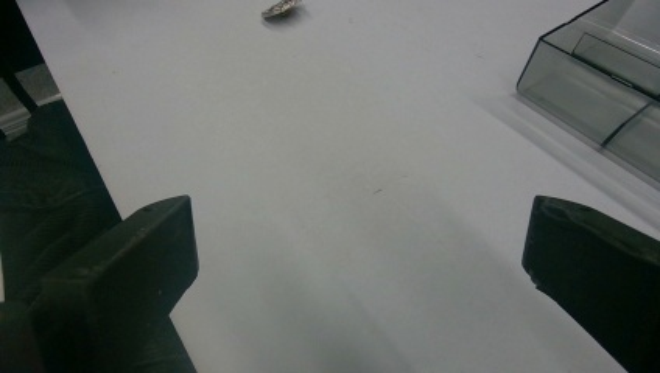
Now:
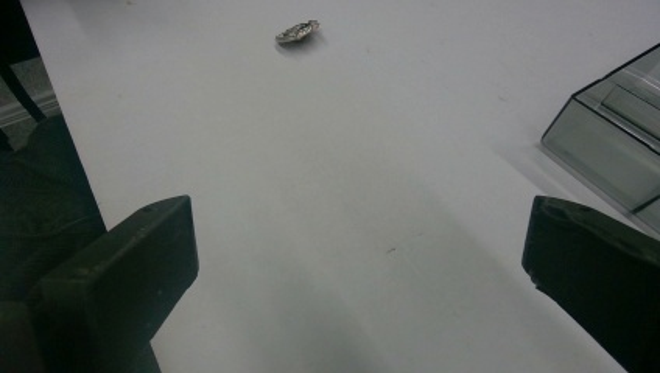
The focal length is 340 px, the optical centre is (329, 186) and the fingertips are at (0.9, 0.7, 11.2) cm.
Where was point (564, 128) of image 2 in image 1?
[537, 73]
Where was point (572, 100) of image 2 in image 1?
[540, 42]
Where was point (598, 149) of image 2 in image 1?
[569, 89]
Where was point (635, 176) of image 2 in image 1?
[604, 112]
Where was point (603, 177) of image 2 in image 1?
[576, 117]
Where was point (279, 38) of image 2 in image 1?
[264, 13]
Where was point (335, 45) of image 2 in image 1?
[319, 18]
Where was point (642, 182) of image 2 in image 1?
[609, 115]
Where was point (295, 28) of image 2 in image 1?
[279, 3]
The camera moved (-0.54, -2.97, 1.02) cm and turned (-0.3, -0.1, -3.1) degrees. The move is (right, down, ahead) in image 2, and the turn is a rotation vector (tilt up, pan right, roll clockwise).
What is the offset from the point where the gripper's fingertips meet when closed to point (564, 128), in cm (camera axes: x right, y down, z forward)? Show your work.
Match in image 1: (537, 73)
Lens distortion: small
Corrected for the turn = (537, 73) rotated by (0.3, 0.1, 3.1) degrees = (544, 82)
Parallax in y = 82 - 128 = -46 px
Pixels from centre = 82 - 186 = -104 px
Depth = (focal length * move down - pixels from centre * move ahead) / parallax = (340 * (-2.97) - (-104) * 1.02) / (-46) = (-1009.8 - (-106.08)) / (-46) = -903.72 / (-46) = 19.6 cm
Right of the camera ~ 13.7 cm
Down from the camera ~ -3.4 cm
Offset = (right, down, depth) - fingertips = (13.7, -3.4, 19.6) - (0.9, 0.7, 11.2) = (12.8, -4.1, 8.4) cm
Between the fingers? no
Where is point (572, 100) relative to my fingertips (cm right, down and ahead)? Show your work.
Match in image 1: (540, 42)
Lens distortion: small
Corrected for the turn = (540, 42) rotated by (0.3, 0.1, 3.1) degrees = (549, 51)
Parallax in y = 51 - 100 = -49 px
Pixels from centre = 51 - 186 = -135 px
Depth = (focal length * move down - pixels from centre * move ahead) / parallax = (340 * (-2.97) - (-135) * 1.02) / (-49) = (-1009.8 - (-137.7)) / (-49) = -872.1 / (-49) = 17.8 cm
Right of the camera ~ 12.9 cm
Down from the camera ~ -4.6 cm
Offset = (right, down, depth) - fingertips = (12.9, -4.6, 17.8) - (0.9, 0.7, 11.2) = (12.0, -5.3, 6.6) cm
Between the fingers? no
